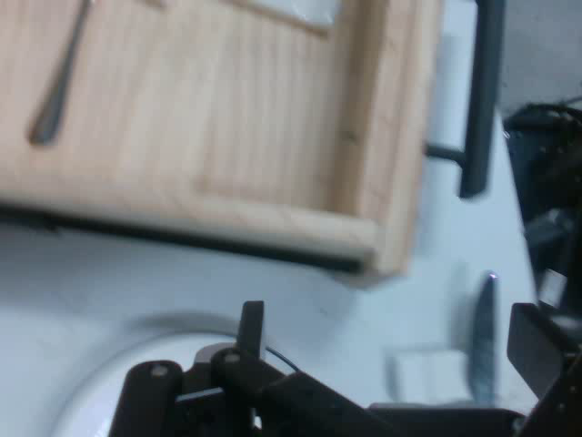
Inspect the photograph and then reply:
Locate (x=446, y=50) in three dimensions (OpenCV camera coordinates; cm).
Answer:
(11.7, -12.7, 42.2)

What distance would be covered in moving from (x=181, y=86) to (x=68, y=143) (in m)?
0.090

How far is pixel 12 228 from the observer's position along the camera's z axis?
37.8 centimetres

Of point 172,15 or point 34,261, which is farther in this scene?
point 172,15

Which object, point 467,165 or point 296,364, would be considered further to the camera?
point 296,364

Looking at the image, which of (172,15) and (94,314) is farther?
(172,15)

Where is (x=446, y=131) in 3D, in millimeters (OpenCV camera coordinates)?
(115, -64, 408)

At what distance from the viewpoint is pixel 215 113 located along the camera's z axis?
1.333ft

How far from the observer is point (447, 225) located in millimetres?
396

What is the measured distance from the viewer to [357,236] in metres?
0.269

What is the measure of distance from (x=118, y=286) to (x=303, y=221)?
0.543 ft

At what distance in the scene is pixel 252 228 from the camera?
0.885 ft

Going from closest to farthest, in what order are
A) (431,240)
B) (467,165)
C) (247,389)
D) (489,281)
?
(247,389), (467,165), (489,281), (431,240)

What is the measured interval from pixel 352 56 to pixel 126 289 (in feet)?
0.762

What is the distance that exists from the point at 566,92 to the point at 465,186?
97.3cm

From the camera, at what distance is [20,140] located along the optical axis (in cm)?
38.9

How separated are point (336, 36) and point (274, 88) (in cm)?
6.6

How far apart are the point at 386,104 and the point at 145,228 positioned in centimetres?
14.3

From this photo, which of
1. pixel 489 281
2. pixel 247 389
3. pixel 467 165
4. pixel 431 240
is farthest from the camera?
pixel 431 240

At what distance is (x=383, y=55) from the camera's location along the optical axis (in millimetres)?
298

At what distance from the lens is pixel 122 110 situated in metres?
0.404

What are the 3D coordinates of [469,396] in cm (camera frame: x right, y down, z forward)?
(11.3, 11.4, 35.3)

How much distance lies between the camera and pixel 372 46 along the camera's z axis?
320mm
